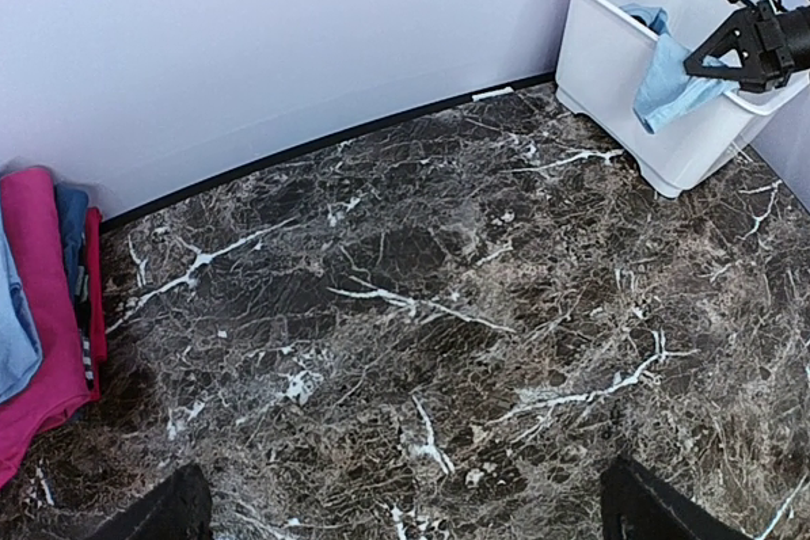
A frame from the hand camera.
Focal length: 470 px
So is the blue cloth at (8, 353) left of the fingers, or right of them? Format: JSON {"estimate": "left"}
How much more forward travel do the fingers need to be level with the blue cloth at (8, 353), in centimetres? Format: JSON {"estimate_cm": 12.5}
